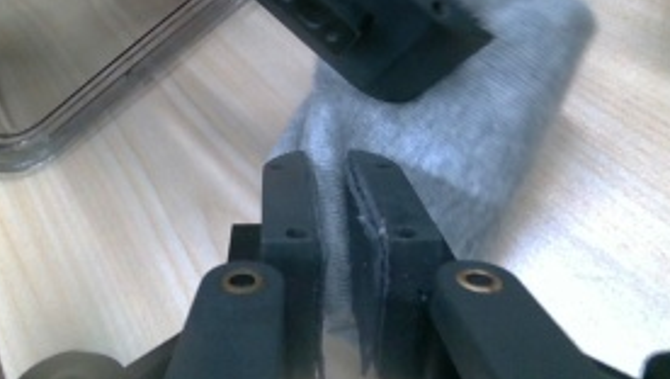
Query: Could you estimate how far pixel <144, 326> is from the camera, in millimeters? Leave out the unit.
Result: 131
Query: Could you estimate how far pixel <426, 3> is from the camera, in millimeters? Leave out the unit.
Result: 76
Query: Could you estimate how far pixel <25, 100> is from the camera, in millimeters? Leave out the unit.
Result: 182
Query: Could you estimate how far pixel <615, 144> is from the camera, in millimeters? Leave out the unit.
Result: 123
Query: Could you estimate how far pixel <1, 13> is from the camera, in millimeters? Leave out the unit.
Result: 214
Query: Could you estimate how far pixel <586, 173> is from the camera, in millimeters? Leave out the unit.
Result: 121
